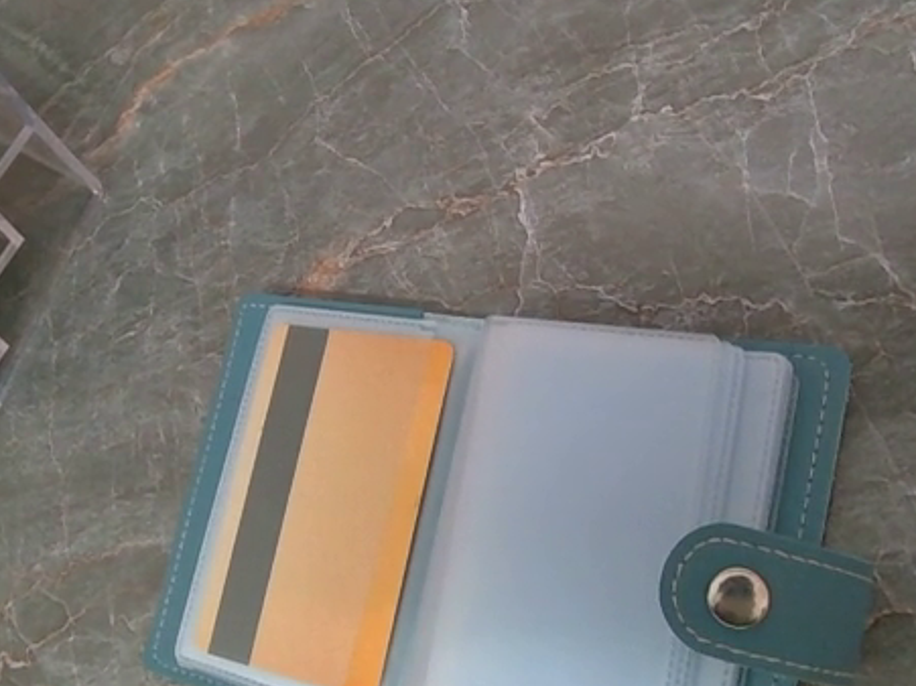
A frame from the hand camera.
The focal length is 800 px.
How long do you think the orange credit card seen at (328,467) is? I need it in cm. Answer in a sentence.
The real-world length of the orange credit card seen at (328,467) comes to approximately 8.5 centimeters.

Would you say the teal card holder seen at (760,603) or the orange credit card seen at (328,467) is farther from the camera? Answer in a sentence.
Of the teal card holder seen at (760,603) and the orange credit card seen at (328,467), the more distant from the viewpoint is the orange credit card.

